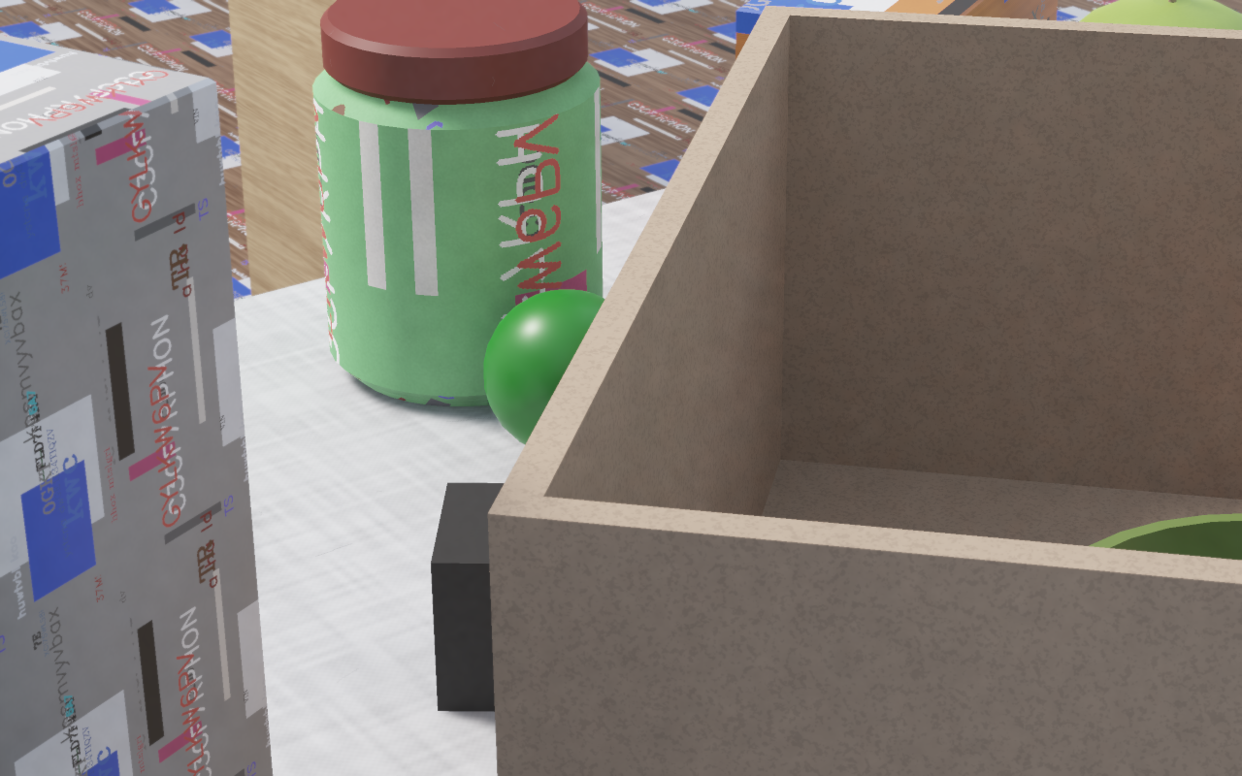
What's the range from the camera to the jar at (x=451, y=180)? About 0.640 m.
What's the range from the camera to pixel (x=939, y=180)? About 0.597 m.
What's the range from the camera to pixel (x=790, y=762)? About 0.373 m.
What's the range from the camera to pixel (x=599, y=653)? About 0.371 m.
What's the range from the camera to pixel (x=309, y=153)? About 2.487 m.
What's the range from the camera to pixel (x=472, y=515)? About 0.541 m.
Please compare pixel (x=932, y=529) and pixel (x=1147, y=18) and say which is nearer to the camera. Pixel (x=932, y=529).
